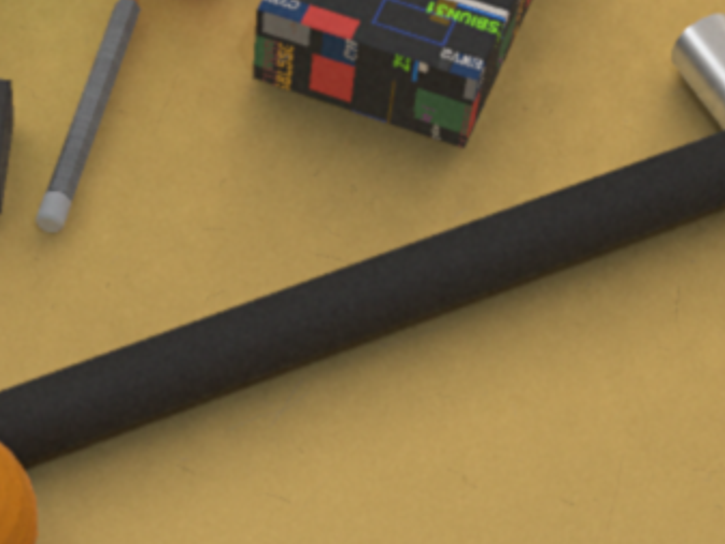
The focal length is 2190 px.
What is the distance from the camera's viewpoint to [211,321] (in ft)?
2.344

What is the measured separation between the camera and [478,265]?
74.0 centimetres

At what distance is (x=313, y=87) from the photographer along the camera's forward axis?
80.1cm

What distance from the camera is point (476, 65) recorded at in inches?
30.35

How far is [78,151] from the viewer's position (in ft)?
2.530
